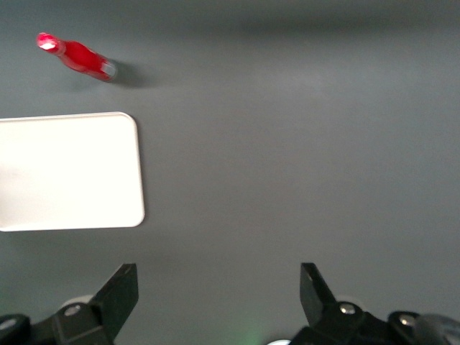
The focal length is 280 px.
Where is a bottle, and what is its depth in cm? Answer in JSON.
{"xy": [75, 55], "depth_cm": 48.6}
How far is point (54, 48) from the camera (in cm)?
45.0
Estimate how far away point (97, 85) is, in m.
0.615
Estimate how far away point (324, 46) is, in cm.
59.6
